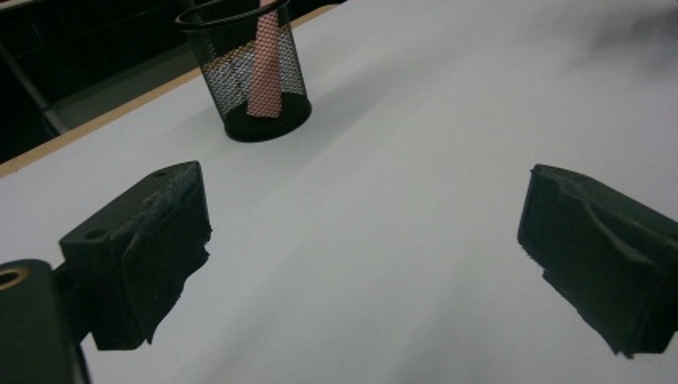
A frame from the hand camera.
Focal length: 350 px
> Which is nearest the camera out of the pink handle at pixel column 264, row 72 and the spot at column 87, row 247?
the spot at column 87, row 247
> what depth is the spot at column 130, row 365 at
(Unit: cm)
16 cm
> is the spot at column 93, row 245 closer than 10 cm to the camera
yep
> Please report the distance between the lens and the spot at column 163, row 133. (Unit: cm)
35 cm
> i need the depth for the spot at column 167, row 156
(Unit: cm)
31 cm
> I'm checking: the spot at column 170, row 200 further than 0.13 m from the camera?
nope
